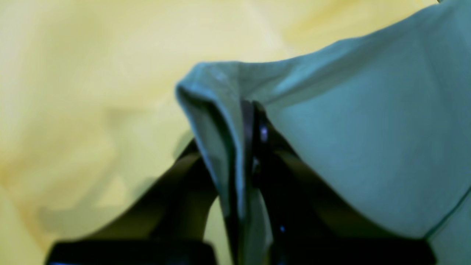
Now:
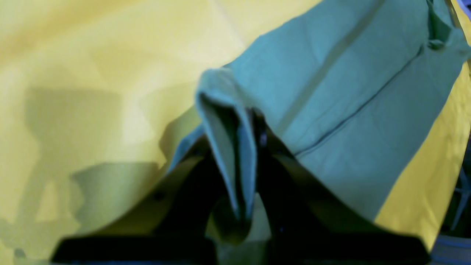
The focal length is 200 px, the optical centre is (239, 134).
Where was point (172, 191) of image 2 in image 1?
on the gripper
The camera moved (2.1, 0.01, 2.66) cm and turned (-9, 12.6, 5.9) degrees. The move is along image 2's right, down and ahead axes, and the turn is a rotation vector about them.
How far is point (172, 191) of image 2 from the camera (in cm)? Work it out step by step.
Match in image 1: it moves with the camera, so can't triangulate
Depth by eye ≈ 6.7 cm
